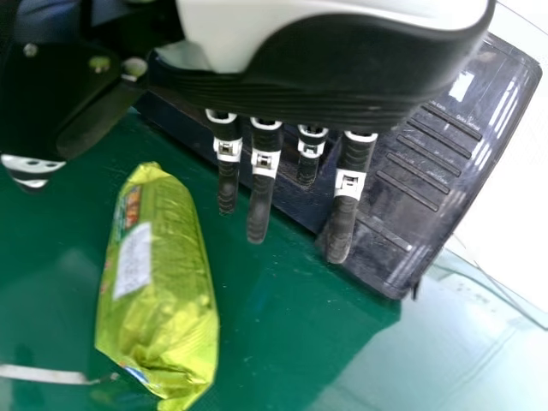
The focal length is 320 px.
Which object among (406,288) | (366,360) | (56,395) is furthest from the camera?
(406,288)

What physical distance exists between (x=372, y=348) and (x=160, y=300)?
17.4 cm

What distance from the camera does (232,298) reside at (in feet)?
0.657

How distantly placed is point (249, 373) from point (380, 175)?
0.627 ft

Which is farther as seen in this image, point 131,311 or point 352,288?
point 352,288

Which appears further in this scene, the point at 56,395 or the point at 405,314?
the point at 405,314

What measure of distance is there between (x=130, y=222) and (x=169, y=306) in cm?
6.3

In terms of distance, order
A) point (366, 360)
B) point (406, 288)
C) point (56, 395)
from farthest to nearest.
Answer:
point (406, 288) → point (366, 360) → point (56, 395)

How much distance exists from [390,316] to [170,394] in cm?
22.4

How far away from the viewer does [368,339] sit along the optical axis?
0.763 feet

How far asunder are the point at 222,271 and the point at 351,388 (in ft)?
0.383

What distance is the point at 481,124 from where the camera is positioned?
0.238 meters

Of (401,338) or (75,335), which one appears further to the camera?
(401,338)

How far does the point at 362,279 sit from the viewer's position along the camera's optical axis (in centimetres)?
28.9

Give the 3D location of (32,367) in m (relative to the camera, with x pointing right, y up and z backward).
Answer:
(-0.109, -0.069, -0.092)

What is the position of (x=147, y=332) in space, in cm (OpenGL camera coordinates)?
(-5.4, -4.8, -10.2)

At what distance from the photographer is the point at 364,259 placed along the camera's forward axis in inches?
11.27

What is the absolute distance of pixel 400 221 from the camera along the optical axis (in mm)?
272

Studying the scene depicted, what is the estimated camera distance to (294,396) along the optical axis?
15.3 cm

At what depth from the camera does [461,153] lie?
0.245 meters

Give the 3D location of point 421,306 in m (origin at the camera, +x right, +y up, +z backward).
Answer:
(0.138, -0.118, -0.330)

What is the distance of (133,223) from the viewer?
0.148 meters
